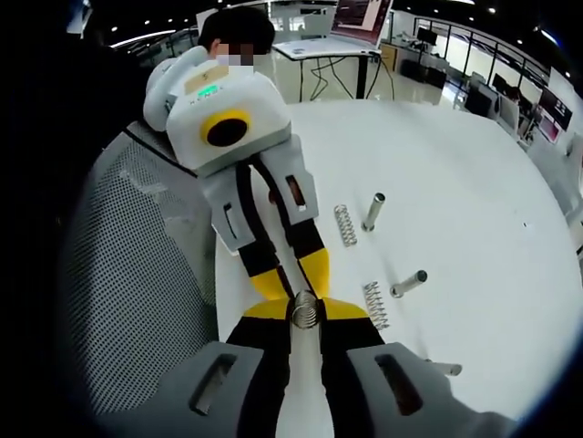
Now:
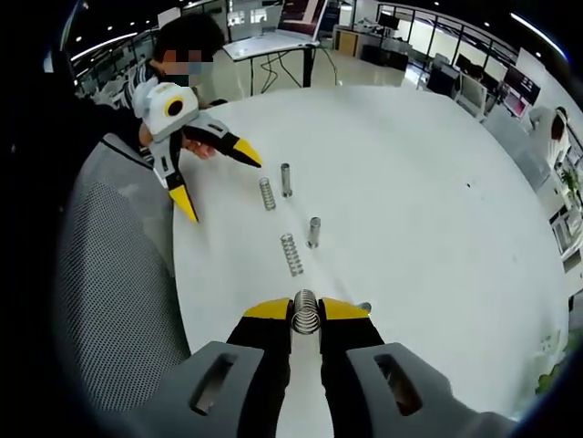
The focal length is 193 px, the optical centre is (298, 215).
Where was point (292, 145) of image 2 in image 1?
[366, 165]
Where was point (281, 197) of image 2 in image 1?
[361, 231]
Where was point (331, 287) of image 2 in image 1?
[411, 342]
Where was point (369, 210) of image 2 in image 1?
[449, 252]
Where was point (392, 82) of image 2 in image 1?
[430, 100]
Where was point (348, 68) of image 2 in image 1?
[388, 83]
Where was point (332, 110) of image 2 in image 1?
[400, 129]
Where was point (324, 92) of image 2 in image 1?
[386, 107]
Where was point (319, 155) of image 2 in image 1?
[397, 181]
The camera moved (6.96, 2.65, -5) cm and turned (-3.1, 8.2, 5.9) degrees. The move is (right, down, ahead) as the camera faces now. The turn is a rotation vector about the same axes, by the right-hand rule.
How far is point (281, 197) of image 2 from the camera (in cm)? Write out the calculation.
In image 1: (361, 231)
Lens distortion: small
With the camera's turn undone = (361, 231) rotated by (3.1, -8.2, -5.9) degrees = (332, 215)
Disparity in x = 332 - 281 = 51 px
Pixels from centre = 332 - 298 = 34 px
Depth = (focal length * move right - pixels from centre * move ahead) / disparity = (193 * 6.96 - 34 * (-5)) / 51 = (1343.28 - (-170)) / 51 = 1513.28 / 51 = 29.7 cm
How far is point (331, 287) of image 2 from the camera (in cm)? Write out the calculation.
In image 1: (411, 342)
Lens distortion: too large to triangulate
Depth ~ 21.7 cm
